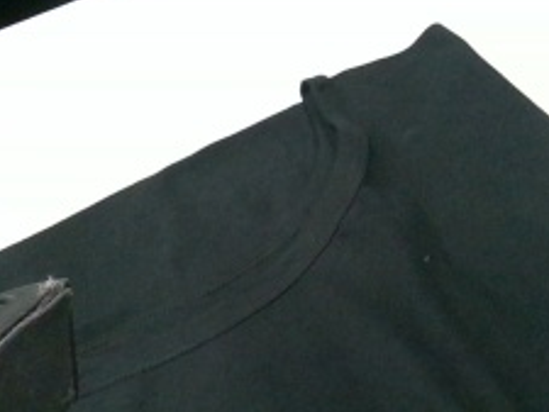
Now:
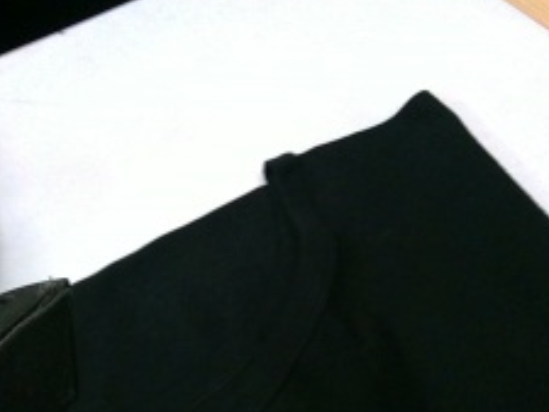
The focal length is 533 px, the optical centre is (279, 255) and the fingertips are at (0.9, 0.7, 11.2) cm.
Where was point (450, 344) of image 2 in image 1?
[469, 211]
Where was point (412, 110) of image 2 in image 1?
[427, 39]
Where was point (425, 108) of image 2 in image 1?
[439, 37]
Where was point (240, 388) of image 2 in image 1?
[290, 250]
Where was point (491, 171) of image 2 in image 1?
[501, 86]
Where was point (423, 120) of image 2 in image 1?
[437, 47]
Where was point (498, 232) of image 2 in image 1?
[508, 130]
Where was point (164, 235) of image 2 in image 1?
[215, 142]
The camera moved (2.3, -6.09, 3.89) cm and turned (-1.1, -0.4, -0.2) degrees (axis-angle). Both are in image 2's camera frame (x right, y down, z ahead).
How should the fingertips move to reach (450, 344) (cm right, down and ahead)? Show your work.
In image 1: (469, 211)
Lens distortion: small
With the camera's turn undone = (469, 211) rotated by (1.1, 0.4, 0.2) degrees = (474, 201)
Parallax in y = 201 - 344 = -143 px
Pixels from centre = 201 - 255 = -54 px
Depth = (focal length * move down - pixels from centre * move ahead) / parallax = (533 * (-6.09) - (-54) * 3.89) / (-143) = (-3245.97 - (-210.06)) / (-143) = -3035.91 / (-143) = 21.2 cm
Right of the camera = (x - centre x) * depth / focal length = (450 - 279) * 21.2 / 533 = 6.8 cm
Down from the camera = (y - centre y) * depth / focal length = (344 - 255) * 21.2 / 533 = 3.5 cm
From the fingertips = (right, down, depth) - fingertips = (6.8, 3.5, 21.2) - (0.9, 0.7, 11.2) = (5.9, 2.8, 10.0) cm
Between the fingers? no
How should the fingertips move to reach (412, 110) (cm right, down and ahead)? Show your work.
In image 1: (427, 39)
Lens distortion: small
With the camera's turn undone = (427, 39) rotated by (1.1, 0.4, 0.2) degrees = (433, 27)
Parallax in y = 27 - 110 = -83 px
Pixels from centre = 27 - 255 = -228 px
Depth = (focal length * move down - pixels from centre * move ahead) / parallax = (533 * (-6.09) - (-228) * 3.89) / (-83) = (-3245.97 - (-886.92)) / (-83) = -2359.05 / (-83) = 28.4 cm
Right of the camera = (x - centre x) * depth / focal length = (412 - 279) * 28.4 / 533 = 7.1 cm
Down from the camera = (y - centre y) * depth / focal length = (110 - 255) * 28.4 / 533 = -7.7 cm
From the fingertips = (right, down, depth) - fingertips = (7.1, -7.7, 28.4) - (0.9, 0.7, 11.2) = (6.2, -8.4, 17.2) cm
Between the fingers? no
